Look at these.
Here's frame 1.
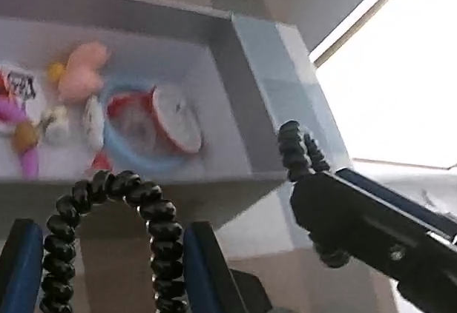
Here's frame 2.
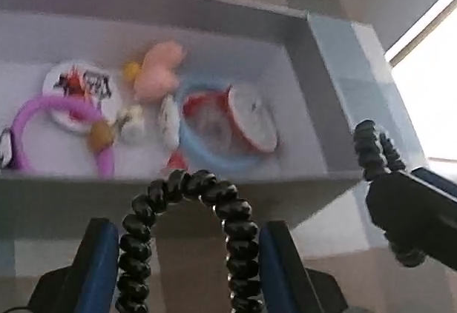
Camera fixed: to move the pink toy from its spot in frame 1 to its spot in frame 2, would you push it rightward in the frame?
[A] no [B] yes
[B] yes
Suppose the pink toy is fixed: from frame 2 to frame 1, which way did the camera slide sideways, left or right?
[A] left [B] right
[B] right
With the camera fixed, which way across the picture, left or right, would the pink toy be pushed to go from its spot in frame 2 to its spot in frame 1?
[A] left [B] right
[A] left
